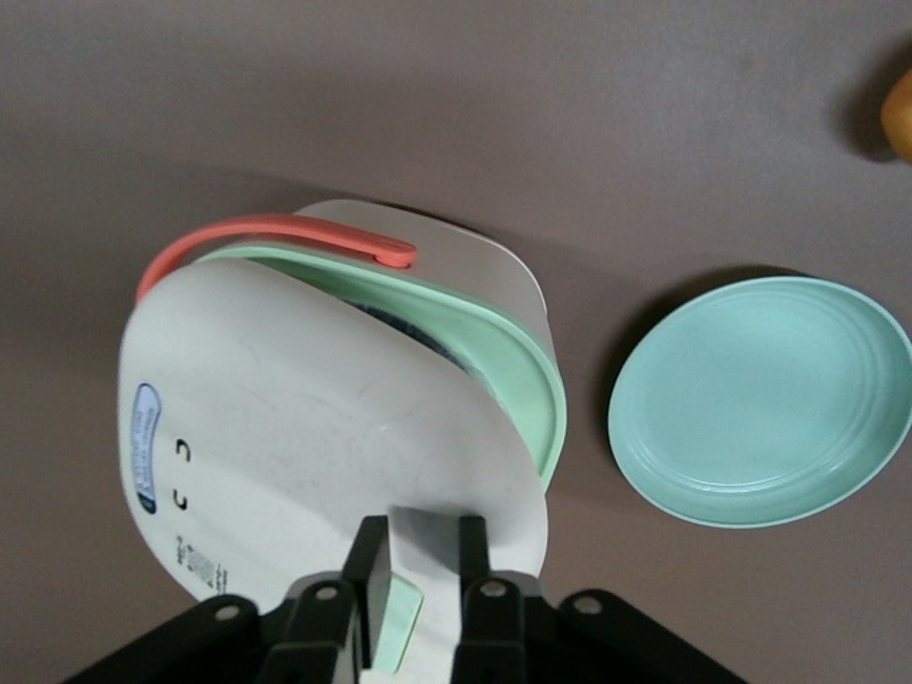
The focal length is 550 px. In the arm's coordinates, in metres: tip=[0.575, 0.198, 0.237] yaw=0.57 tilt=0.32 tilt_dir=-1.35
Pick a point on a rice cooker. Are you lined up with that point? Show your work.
Rice cooker: pixel (315, 413)
Where the gripper would land: (428, 528)
Offset right in the picture ~ -0.039 m
Offset up in the picture ~ 0.023 m
Picture right, in the arm's axes = (cos(yaw), sin(yaw)) = (cos(0.57), sin(0.57)) = (0.842, 0.540)
Picture up, in the arm's axes = (-sin(yaw), cos(yaw)) = (-0.540, 0.842)
Move = offset right * picture right + offset up * picture up = -0.039 * (0.842, 0.540) + 0.023 * (-0.540, 0.842) = (-0.045, -0.002) m
Goal = tip + move = (0.575, 0.198) + (-0.045, -0.002) = (0.530, 0.196) m
Length of the move = sqrt((-0.045)**2 + (-0.002)**2) = 0.045 m
Lined up (within 0.02 m)? 0.045 >= 0.02, so no
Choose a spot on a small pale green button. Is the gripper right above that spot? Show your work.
Small pale green button: pixel (401, 627)
Where the gripper would land: (428, 528)
Offset right in the picture ~ -0.009 m
Offset up in the picture ~ -0.030 m
Picture right, in the arm's axes = (cos(yaw), sin(yaw)) = (cos(0.57), sin(0.57)) = (0.842, 0.540)
Picture up, in the arm's axes = (-sin(yaw), cos(yaw)) = (-0.540, 0.842)
Move = offset right * picture right + offset up * picture up = -0.009 * (0.842, 0.540) + (-0.030) * (-0.540, 0.842) = (0.009, -0.030) m
Goal = tip + move = (0.575, 0.198) + (0.009, -0.030) = (0.584, 0.168) m
Length of the move = sqrt(0.009**2 + (-0.030)**2) = 0.031 m
Lined up (within 0.02 m)? 0.031 >= 0.02, so no
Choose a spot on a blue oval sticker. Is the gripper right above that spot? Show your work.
Blue oval sticker: pixel (144, 445)
Where the gripper would land: (428, 528)
Offset right in the picture ~ -0.118 m
Offset up in the picture ~ -0.009 m, ignoring height (the point only appears above the landing spot because of the viewpoint)
Picture right, in the arm's axes = (cos(yaw), sin(yaw)) = (cos(0.57), sin(0.57)) = (0.842, 0.540)
Picture up, in the arm's axes = (-sin(yaw), cos(yaw)) = (-0.540, 0.842)
Move = offset right * picture right + offset up * picture up = -0.118 * (0.842, 0.540) + (-0.009) * (-0.540, 0.842) = (-0.094, -0.071) m
Goal = tip + move = (0.575, 0.198) + (-0.094, -0.071) = (0.481, 0.127) m
Length of the move = sqrt((-0.094)**2 + (-0.071)**2) = 0.118 m
Lined up (within 0.02 m)? 0.118 >= 0.02, so no
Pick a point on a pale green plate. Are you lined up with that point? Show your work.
Pale green plate: pixel (763, 406)
Where the gripper would land: (428, 528)
Offset right in the picture ~ 0.197 m
Offset up in the picture ~ -0.095 m, ignoring height (the point only appears above the landing spot because of the viewpoint)
Picture right, in the arm's axes = (cos(yaw), sin(yaw)) = (cos(0.57), sin(0.57)) = (0.842, 0.540)
Picture up, in the arm's axes = (-sin(yaw), cos(yaw)) = (-0.540, 0.842)
Move = offset right * picture right + offset up * picture up = 0.197 * (0.842, 0.540) + (-0.095) * (-0.540, 0.842) = (0.217, 0.026) m
Goal = tip + move = (0.575, 0.198) + (0.217, 0.026) = (0.792, 0.224) m
Length of the move = sqrt(0.217**2 + 0.026**2) = 0.219 m
Lined up (within 0.02 m)? 0.219 >= 0.02, so no
